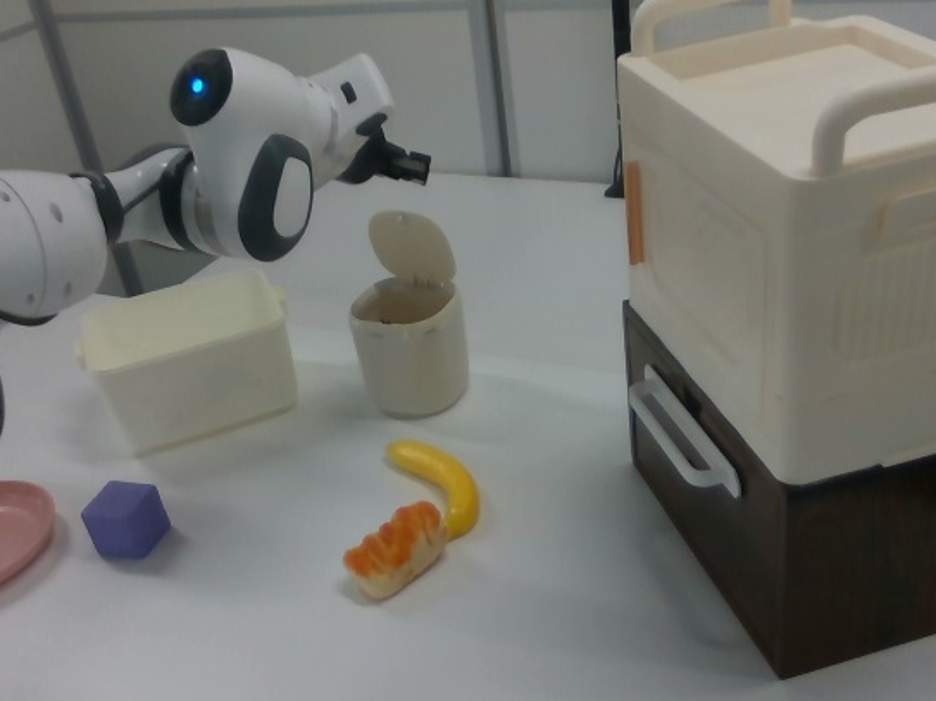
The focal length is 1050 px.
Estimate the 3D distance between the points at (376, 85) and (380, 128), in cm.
8.5
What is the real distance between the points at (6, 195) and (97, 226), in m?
0.068
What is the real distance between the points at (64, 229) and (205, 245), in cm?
22.4
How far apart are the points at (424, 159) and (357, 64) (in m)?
0.135
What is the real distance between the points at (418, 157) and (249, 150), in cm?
24.3
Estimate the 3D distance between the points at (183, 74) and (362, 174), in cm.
22.2
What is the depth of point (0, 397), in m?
0.662
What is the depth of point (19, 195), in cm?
73.3
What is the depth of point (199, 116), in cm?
89.0
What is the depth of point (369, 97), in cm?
99.1
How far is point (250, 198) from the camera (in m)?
0.918
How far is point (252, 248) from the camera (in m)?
0.939
